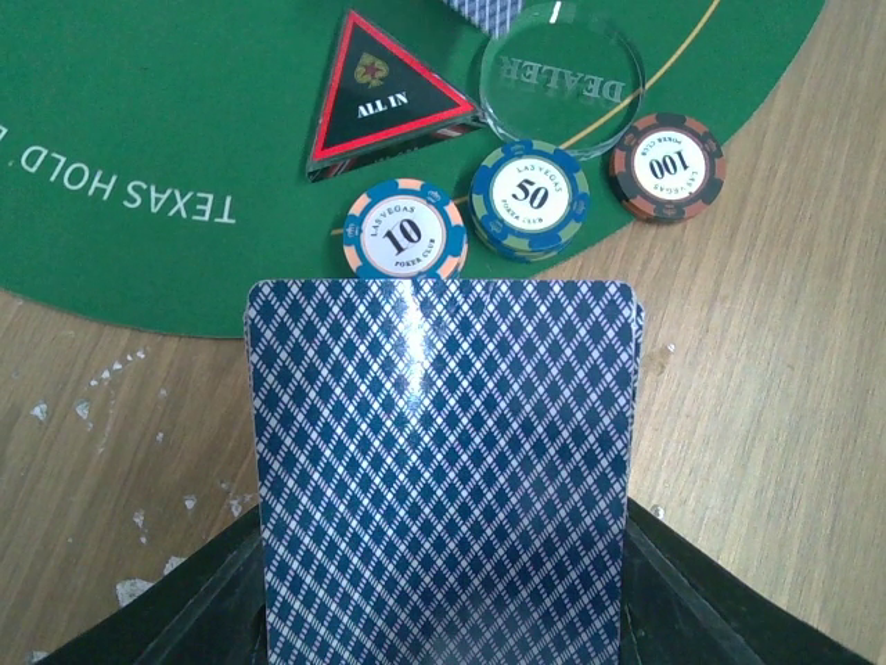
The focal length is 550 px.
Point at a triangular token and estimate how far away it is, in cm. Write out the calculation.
Pixel: (386, 101)
Edges: (324, 93), (461, 127)
Size in the image = √((461 − 324)² + (127 − 93)²) = 141 px
Real size ≈ 5.0 cm
Depth = focal length × real size / size in the image = 550 × 5.0 / 141 = 19.5 cm
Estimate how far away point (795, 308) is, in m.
0.19
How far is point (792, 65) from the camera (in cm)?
20.4
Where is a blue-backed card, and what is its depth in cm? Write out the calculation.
Pixel: (443, 457)
Edges: (258, 471), (629, 471)
Size in the image = 629 − 258 = 371 px
Real size ≈ 5.2 cm
Depth = focal length × real size / size in the image = 550 × 5.2 / 371 = 7.7 cm
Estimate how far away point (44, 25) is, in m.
0.21
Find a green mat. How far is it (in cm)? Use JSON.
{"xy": [140, 111], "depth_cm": 20.5}
